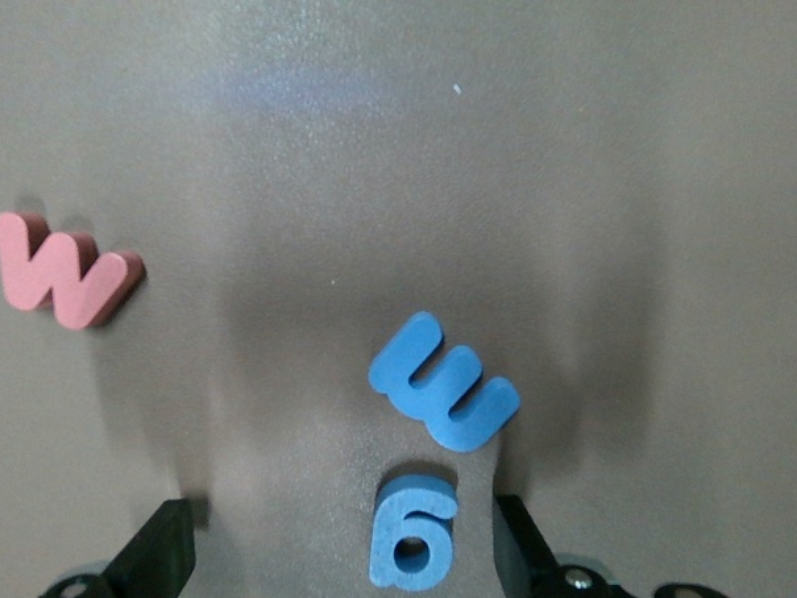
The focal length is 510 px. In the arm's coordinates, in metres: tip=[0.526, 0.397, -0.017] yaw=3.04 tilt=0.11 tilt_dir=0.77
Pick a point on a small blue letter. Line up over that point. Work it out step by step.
Small blue letter: at (415, 506)
Going straight down, the gripper lands at: (344, 503)
Gap right in the image ≈ 0.022 m
Gap up in the image ≈ 0.012 m
Image right, in the arm's axes = (cos(yaw), sin(yaw)) = (cos(3.04), sin(3.04)) = (-0.995, 0.101)
Image up, in the arm's axes = (-sin(yaw), cos(yaw)) = (-0.101, -0.995)
Move = gap right · image right + gap up · image up = 0.022 · (-0.995, 0.101) + 0.012 · (-0.101, -0.995) = (-0.023, -0.010) m
New position = tip + move = (0.526, 0.397) + (-0.023, -0.010) = (0.503, 0.387) m
Length of the move = √((-0.023)² + (-0.010)²) = 0.025 m
Lined up to begin with (within 0.02 m)? 0.025 ≥ 0.02, so no
